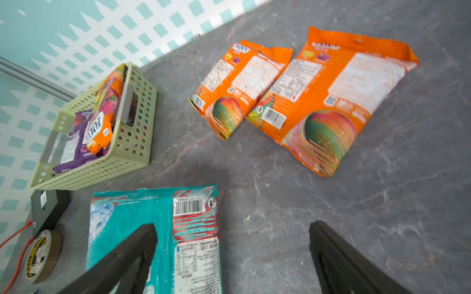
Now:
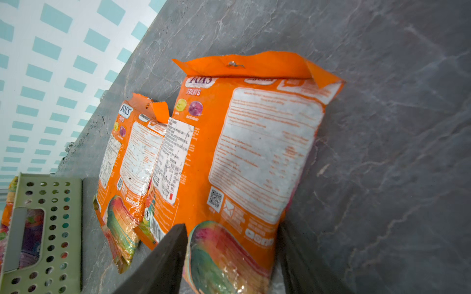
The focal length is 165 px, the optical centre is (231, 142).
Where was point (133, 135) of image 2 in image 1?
[252, 63]
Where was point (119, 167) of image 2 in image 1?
[230, 80]
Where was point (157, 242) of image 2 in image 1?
[269, 120]
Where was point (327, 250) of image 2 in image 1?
[382, 127]
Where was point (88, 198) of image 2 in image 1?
[166, 104]
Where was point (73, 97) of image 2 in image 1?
[168, 28]
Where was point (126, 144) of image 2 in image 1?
[241, 68]
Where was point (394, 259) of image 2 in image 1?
[413, 128]
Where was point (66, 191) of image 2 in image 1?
[149, 92]
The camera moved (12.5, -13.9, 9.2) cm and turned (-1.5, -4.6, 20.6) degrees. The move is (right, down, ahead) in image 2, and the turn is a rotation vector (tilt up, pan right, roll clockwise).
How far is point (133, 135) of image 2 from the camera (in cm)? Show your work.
In image 1: (252, 63)
Lens distortion: small, but non-square pixels can throw off triangulation
Depth ≈ 19.8 cm
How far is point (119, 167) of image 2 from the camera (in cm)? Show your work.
In image 1: (230, 80)
Lens distortion: small
Without the rotation = (230, 80) rotated by (1.5, 4.6, -20.6) degrees = (220, 77)
Shift in x = 220 - 119 = 101 px
Pixels from centre = 220 - 231 = -11 px
Depth = (focal length · move right - pixels from centre · move ahead) / shift = (165 · 12.5 - (-11) · 9.2) / 101 = (2062.5 - (-101.2)) / 101 = 2163.7 / 101 = 21.4 cm
